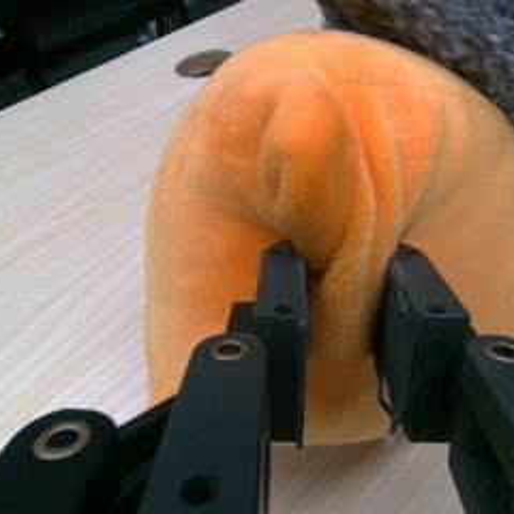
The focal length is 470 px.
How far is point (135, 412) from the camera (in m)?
0.181
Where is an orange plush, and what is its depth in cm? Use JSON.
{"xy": [339, 153], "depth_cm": 8.7}
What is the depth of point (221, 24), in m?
0.440
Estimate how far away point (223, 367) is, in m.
0.067
